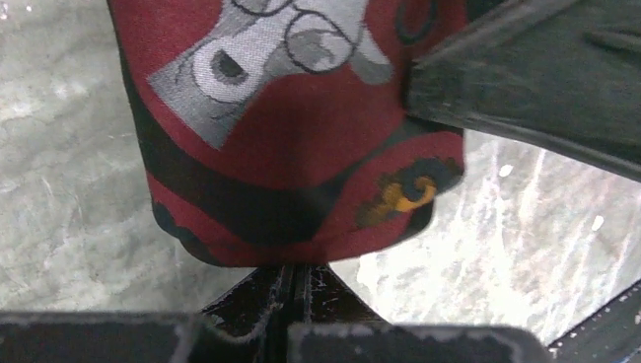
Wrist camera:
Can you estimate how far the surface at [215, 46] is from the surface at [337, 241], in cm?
It's about 5.0 centimetres.
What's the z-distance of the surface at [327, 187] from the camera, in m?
The camera is 0.093 metres from the surface at [327, 187].
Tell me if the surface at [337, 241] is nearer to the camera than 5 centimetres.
Nope
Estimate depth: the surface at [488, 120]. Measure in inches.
3.6 inches from the camera.
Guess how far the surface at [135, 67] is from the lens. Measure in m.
Roughly 0.080 metres from the viewpoint.
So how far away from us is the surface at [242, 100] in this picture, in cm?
About 8.3 centimetres from the camera.
